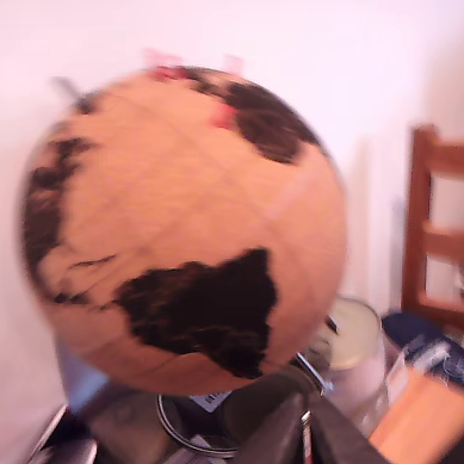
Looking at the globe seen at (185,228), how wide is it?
Around 20.7 cm across.
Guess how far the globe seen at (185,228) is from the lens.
Roughly 30.1 cm from the viewpoint.
